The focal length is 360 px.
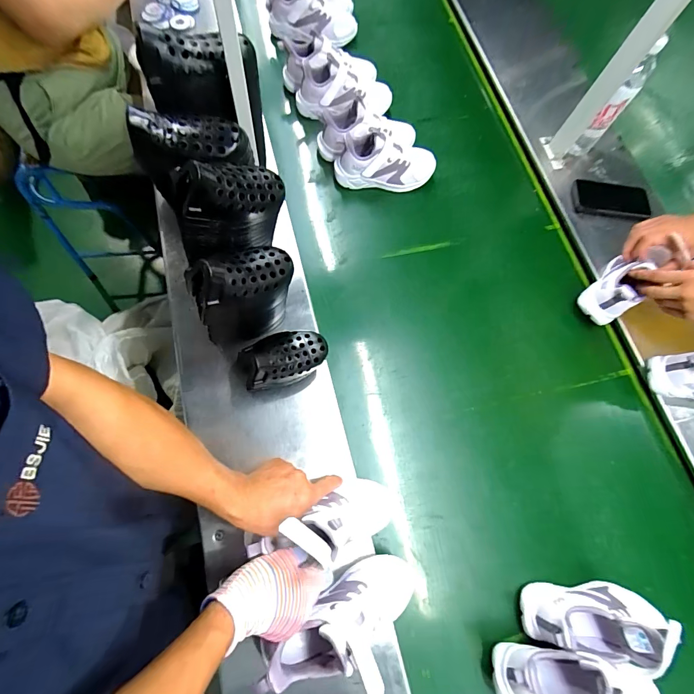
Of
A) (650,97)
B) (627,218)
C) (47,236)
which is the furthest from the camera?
(650,97)

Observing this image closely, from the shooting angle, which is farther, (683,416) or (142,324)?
(142,324)

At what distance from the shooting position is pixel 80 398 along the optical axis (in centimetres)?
29.1

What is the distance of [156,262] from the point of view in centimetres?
149.4

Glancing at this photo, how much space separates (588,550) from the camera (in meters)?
0.585

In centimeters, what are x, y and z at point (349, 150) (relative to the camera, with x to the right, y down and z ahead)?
(0.4, -37.4, 69.4)

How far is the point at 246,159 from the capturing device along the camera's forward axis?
517 millimetres

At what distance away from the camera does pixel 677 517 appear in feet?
2.034

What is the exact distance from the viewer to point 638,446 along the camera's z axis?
65.2cm

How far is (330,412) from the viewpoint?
843mm

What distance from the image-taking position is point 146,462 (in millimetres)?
336

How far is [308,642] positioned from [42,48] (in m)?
1.150

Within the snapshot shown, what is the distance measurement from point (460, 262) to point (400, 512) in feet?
1.547

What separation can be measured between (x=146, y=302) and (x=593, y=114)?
131.4 centimetres

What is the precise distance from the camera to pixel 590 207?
774mm

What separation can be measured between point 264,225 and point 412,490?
1.563ft

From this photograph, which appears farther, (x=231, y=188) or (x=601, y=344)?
(x=601, y=344)

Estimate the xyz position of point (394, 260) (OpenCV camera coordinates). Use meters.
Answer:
(0.096, -0.173, 0.728)

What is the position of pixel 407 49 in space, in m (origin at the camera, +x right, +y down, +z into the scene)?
(0.158, -0.771, 0.944)

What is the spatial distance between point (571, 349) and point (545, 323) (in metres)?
0.066

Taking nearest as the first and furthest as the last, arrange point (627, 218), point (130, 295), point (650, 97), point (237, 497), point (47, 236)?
point (237, 497) → point (627, 218) → point (47, 236) → point (130, 295) → point (650, 97)

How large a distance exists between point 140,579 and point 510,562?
20.64 inches

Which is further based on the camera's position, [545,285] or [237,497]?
[545,285]
